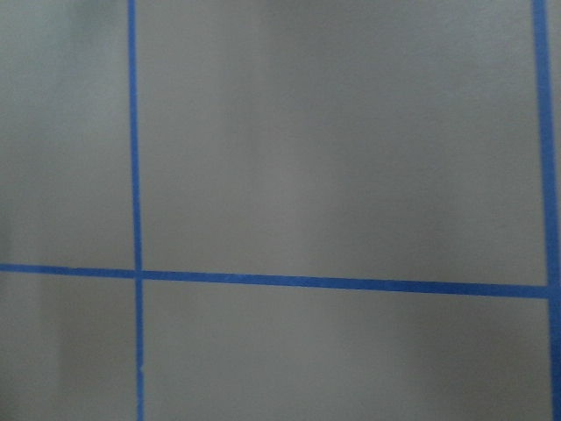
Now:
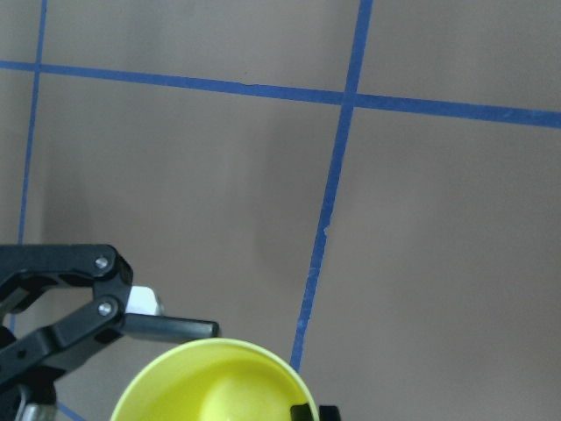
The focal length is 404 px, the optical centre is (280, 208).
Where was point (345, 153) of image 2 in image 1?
[143, 312]
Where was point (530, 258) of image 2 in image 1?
[259, 368]
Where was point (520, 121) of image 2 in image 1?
[235, 280]
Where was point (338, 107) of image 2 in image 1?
[133, 280]
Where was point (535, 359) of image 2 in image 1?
out of view
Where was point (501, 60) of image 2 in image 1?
[217, 243]
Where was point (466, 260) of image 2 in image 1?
[226, 375]
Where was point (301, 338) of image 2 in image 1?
out of view
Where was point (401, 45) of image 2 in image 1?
[162, 236]
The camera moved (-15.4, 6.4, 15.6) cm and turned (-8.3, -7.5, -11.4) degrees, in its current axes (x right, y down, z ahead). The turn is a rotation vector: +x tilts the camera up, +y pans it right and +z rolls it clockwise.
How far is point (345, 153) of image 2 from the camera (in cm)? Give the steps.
Same point in image 1: (143, 312)
Lens distortion: small
Without the rotation = (143, 312) rotated by (8.3, 7.5, 11.4) degrees = (191, 227)
Disparity in x = 191 - 345 = -154 px
Pixels from centre = 191 - 280 = -89 px
Depth = (focal length × move right - pixels from centre × move ahead) / disparity = (404 × (-15.4) - (-89) × 15.6) / (-154) = (-6221.6 - (-1388.4)) / (-154) = -4833.2 / (-154) = 31.4 cm
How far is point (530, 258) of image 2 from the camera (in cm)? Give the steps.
Same point in image 1: (259, 368)
Lens distortion: small
Without the rotation = (259, 368) rotated by (8.3, 7.5, 11.4) degrees = (287, 302)
Disparity in x = 287 - 530 = -243 px
Pixels from centre = 287 - 280 = 7 px
Depth = (focal length × move right - pixels from centre × move ahead) / disparity = (404 × (-15.4) - 7 × 15.6) / (-243) = (-6221.6 - 109.2) / (-243) = -6330.8 / (-243) = 26.1 cm
